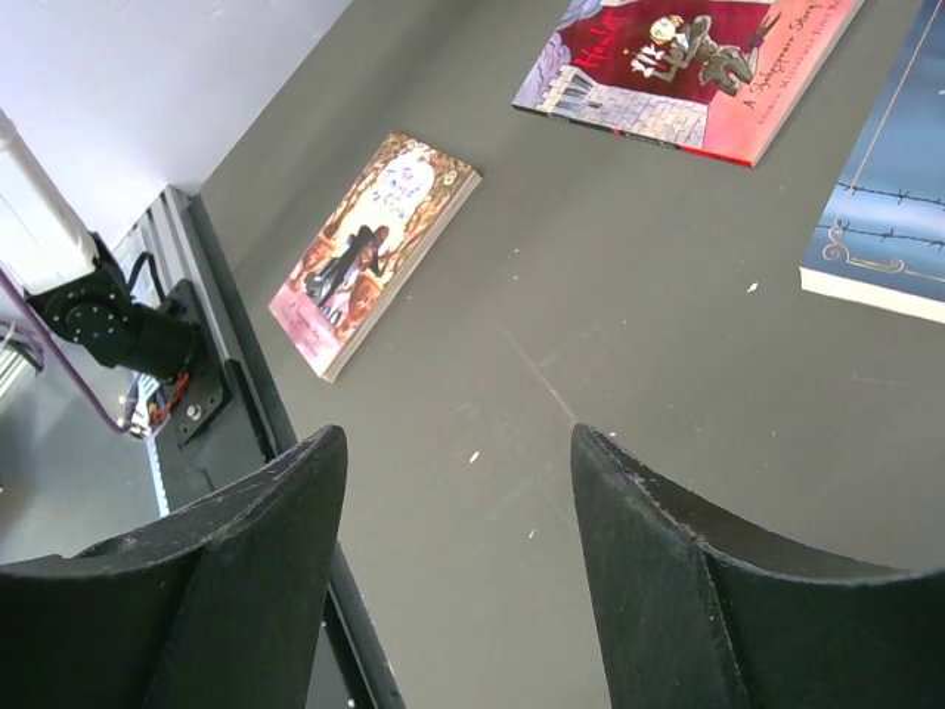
| measured fingertip distance to the cover at pixel (703, 77) | 0.32 m |
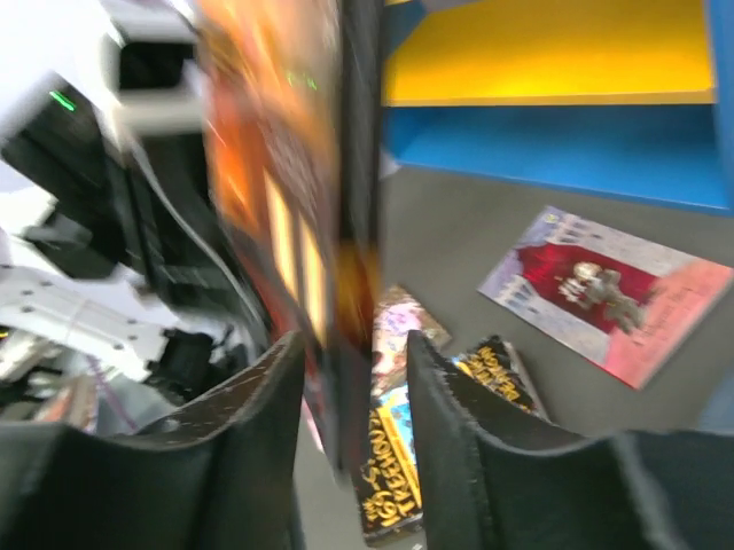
| measured fingertip distance to the cover at pixel (617, 297) | 0.36 m |
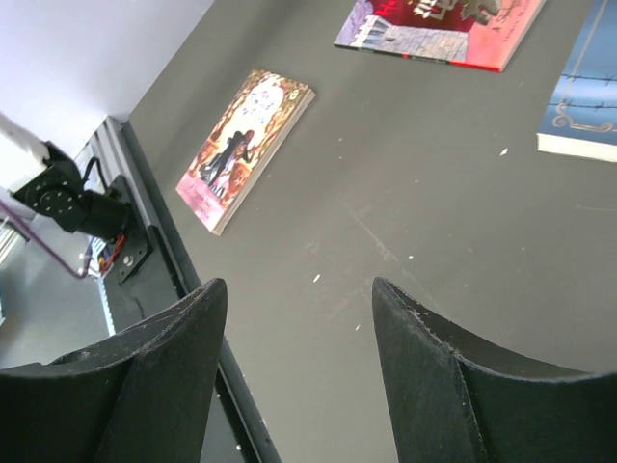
| measured fingertip distance to the cover at pixel (461, 33) | 0.31 m |
